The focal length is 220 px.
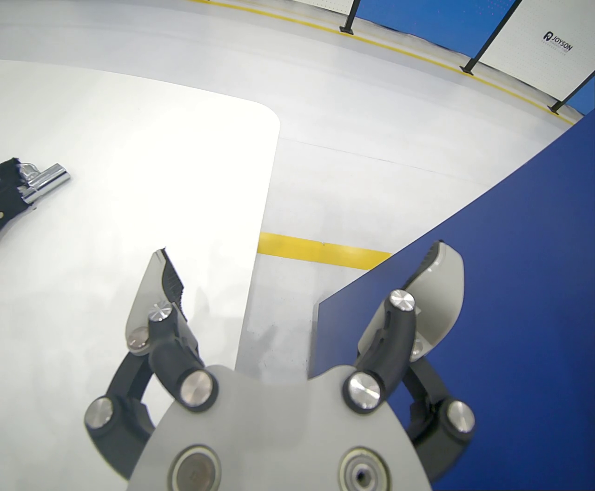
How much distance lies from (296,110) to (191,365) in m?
1.560

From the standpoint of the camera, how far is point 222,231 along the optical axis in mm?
240

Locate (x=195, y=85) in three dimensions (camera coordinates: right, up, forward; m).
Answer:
(-0.579, 0.926, 1.347)

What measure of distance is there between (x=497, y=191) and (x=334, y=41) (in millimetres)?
2539

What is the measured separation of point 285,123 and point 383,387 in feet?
4.735

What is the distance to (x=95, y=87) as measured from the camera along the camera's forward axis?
1.039ft

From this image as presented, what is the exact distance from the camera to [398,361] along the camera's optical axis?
0.220 ft

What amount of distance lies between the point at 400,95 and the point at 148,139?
204.9 cm

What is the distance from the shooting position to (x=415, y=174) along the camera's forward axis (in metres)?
1.309

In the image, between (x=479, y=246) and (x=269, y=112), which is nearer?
(x=479, y=246)

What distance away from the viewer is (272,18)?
203.2 centimetres

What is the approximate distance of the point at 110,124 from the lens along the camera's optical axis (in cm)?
28.6

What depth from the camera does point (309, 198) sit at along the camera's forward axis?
109.7 centimetres

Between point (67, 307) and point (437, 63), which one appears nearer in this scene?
point (67, 307)

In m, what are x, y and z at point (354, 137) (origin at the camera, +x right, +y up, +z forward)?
(0.407, 0.609, 1.366)

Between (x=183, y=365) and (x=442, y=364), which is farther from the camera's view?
(x=442, y=364)

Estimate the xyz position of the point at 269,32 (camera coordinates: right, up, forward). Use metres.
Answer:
(-0.162, 1.784, 1.874)

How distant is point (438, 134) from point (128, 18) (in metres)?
2.638

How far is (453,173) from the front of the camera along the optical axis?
54.35 inches

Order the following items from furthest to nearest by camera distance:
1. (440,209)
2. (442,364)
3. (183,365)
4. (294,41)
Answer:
1. (294,41)
2. (440,209)
3. (442,364)
4. (183,365)

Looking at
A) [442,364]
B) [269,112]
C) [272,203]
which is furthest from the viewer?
[272,203]

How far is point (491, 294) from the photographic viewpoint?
0.611ft

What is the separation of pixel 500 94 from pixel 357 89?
1.931m
